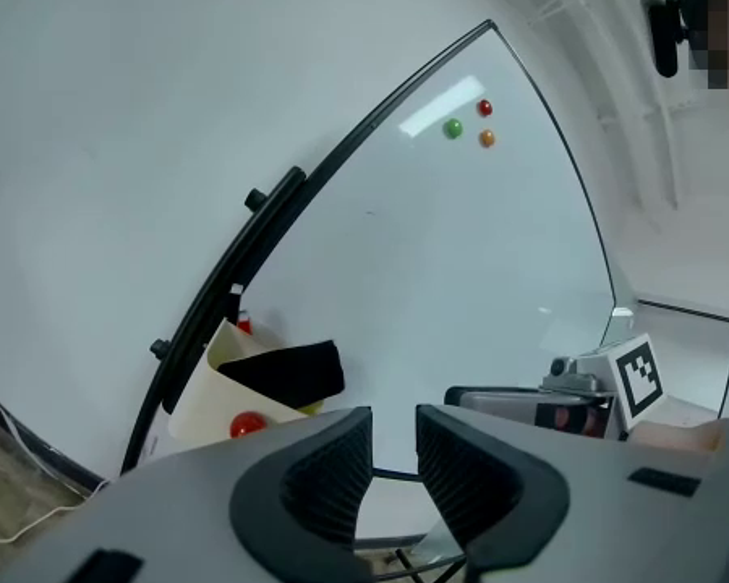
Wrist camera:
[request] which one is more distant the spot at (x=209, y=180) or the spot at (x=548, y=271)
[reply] spot at (x=548, y=271)
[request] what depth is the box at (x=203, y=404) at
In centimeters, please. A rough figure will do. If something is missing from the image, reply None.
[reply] 17
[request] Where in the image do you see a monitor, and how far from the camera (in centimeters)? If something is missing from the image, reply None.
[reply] None
